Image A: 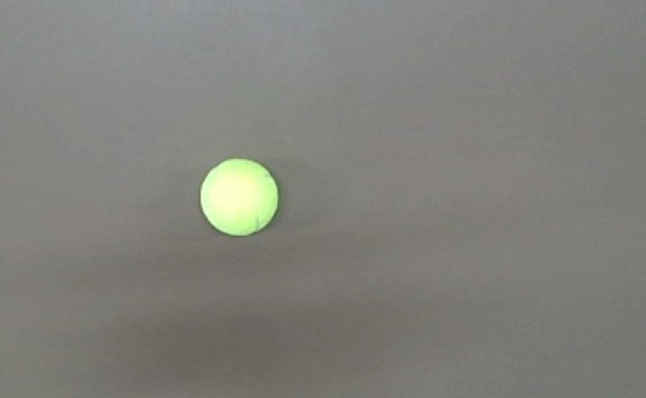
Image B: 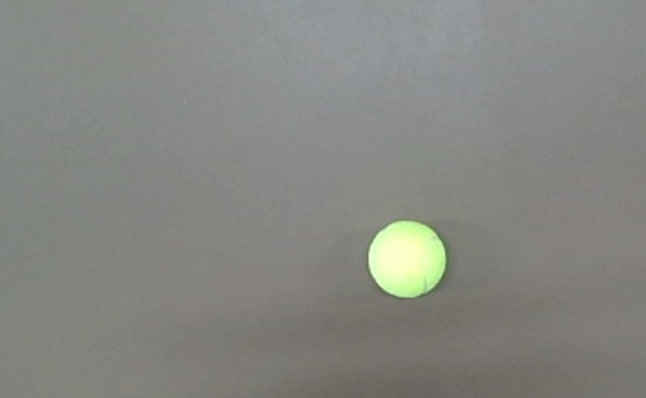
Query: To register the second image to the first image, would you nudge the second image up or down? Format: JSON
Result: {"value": "up"}
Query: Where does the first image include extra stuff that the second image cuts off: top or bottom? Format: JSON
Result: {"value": "bottom"}
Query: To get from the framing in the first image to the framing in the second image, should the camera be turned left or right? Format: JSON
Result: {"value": "left"}
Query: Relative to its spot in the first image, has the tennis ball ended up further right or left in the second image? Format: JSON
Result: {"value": "right"}
